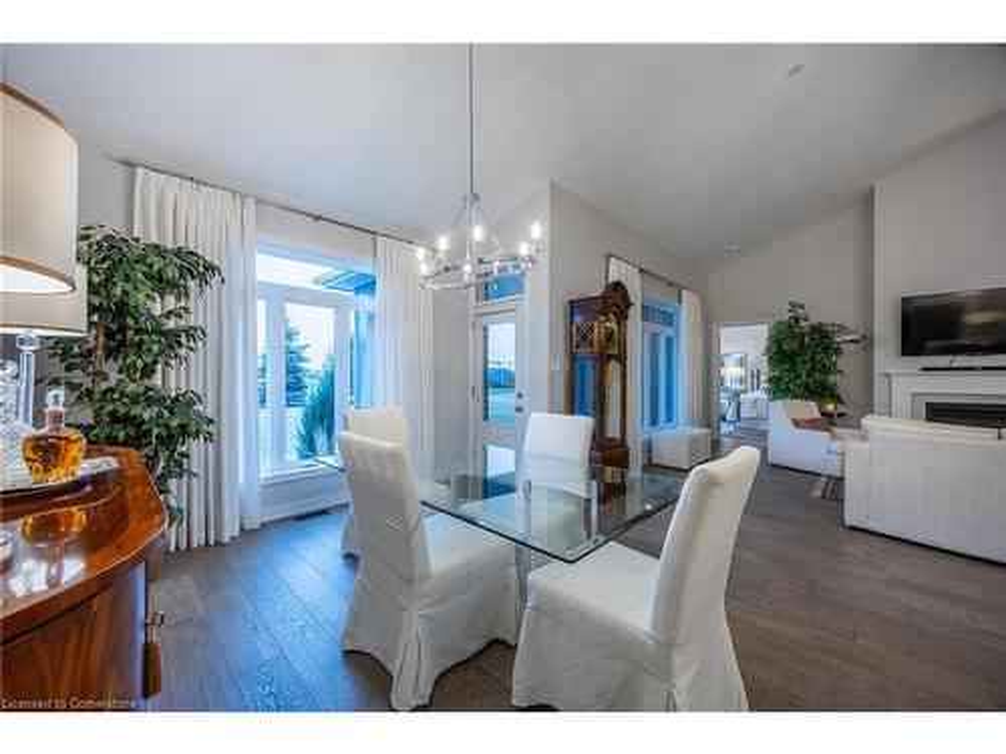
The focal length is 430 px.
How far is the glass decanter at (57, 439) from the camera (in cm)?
97.0
